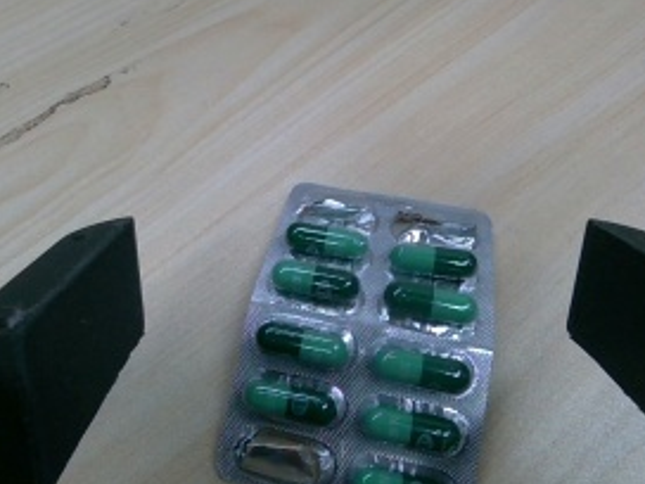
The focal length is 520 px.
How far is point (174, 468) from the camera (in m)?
0.121
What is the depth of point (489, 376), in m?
0.117
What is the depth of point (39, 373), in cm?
6.5
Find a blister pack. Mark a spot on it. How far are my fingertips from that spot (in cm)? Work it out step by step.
Where the fingertips would meet: pixel (357, 238), depth ≈ 11.2 cm
Blister pack: pixel (361, 395), depth ≈ 11.9 cm
Forward = object depth − fingertip depth = 11.9 − 11.2 = 0.7 cm
Right of the fingertips ≈ 0.2 cm
Down from the fingertips ≈ 3.7 cm
Straight-line distance = √(forward² + right² + down²) = √(0.7² + 0.2² + 3.7²) = 3.8 cm
